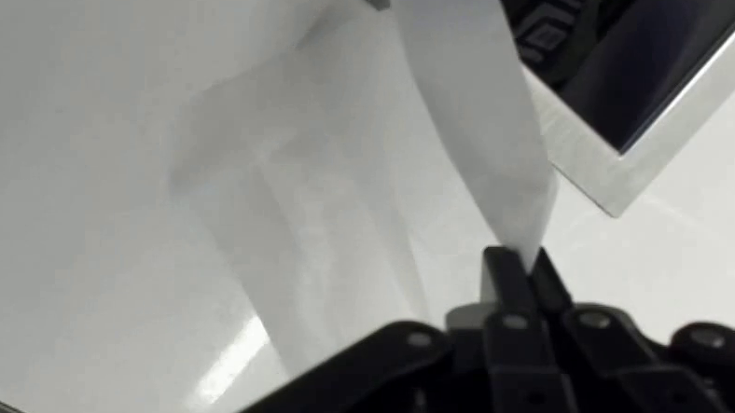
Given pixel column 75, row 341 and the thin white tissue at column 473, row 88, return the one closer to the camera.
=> the thin white tissue at column 473, row 88
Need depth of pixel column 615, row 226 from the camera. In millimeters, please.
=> 253 mm
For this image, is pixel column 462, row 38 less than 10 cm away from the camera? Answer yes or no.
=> no
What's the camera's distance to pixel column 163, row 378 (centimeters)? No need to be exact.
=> 25 cm
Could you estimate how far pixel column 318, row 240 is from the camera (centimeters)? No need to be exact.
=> 24 cm
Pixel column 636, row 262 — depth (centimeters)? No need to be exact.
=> 26 cm
